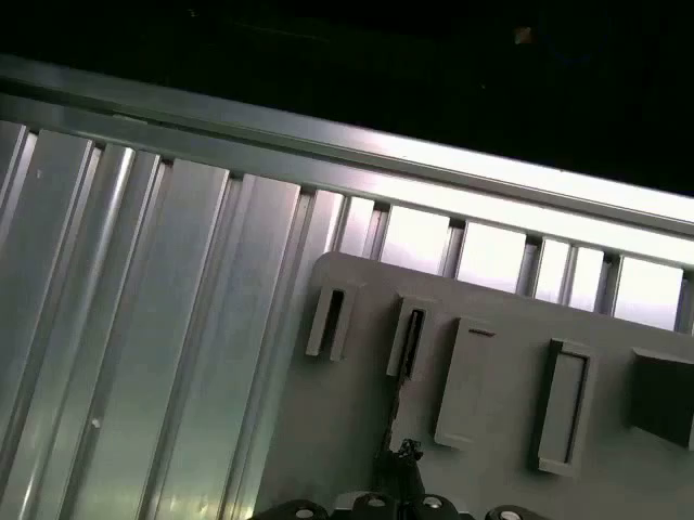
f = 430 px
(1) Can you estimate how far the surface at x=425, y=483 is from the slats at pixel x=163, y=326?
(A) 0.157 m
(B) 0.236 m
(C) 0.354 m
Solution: (A) 0.157 m
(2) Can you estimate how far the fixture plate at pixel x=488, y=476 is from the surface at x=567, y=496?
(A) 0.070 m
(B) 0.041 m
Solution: (B) 0.041 m
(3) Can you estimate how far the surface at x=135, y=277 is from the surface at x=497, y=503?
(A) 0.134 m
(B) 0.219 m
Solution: (B) 0.219 m
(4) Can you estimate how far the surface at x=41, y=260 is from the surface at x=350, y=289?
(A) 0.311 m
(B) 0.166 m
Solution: (B) 0.166 m
